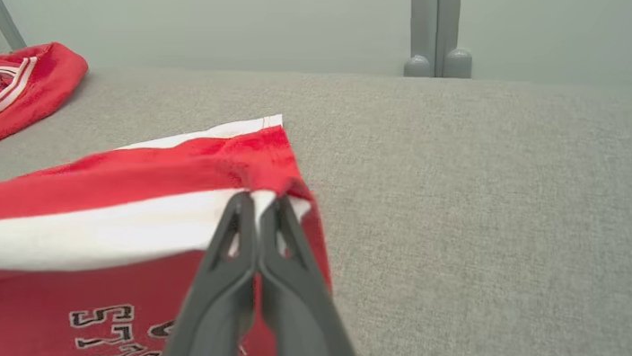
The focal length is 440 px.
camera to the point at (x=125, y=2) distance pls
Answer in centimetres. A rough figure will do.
about 80 cm
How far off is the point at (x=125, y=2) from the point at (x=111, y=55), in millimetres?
about 148 mm
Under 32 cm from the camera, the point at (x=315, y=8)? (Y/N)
N
